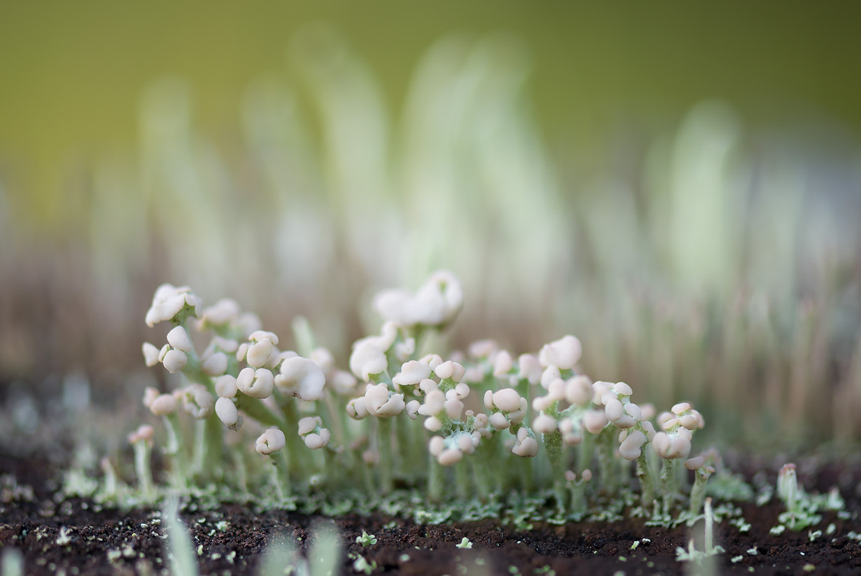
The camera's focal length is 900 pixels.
the spot at (314, 473) range from camera (mm): 61
which nearer the cluster of white caps seen at (406, 379) or the spot at (762, 326): cluster of white caps seen at (406, 379)
depth at the white lichen stem seen at (385, 454) (mm): 60
the spot at (684, 334) range from camera (mm): 79
